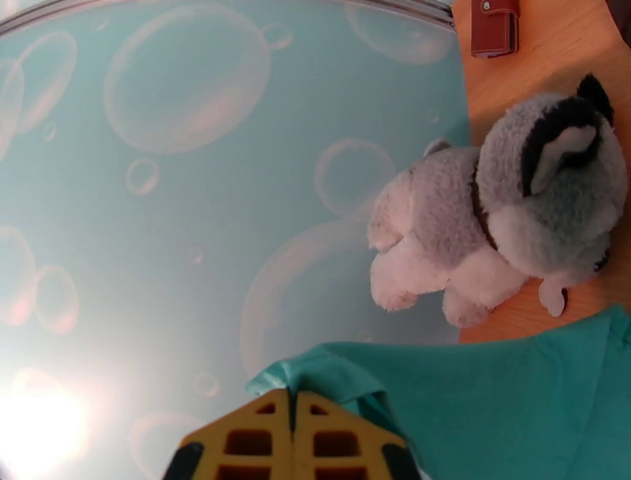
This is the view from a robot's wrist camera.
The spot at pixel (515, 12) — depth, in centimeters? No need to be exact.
~19 cm
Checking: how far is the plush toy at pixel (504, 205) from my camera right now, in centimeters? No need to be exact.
~15 cm
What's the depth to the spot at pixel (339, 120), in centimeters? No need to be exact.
~40 cm
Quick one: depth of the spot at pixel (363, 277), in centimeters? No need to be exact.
~39 cm
